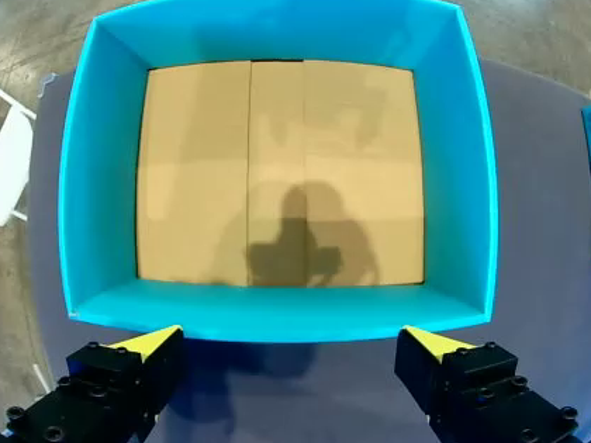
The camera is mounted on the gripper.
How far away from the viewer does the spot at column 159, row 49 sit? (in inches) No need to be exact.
roughly 11in

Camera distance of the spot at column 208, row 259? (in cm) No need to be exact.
roughly 34cm

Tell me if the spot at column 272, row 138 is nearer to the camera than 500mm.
yes

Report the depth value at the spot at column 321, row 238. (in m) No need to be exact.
roughly 0.34m

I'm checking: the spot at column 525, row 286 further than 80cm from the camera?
no

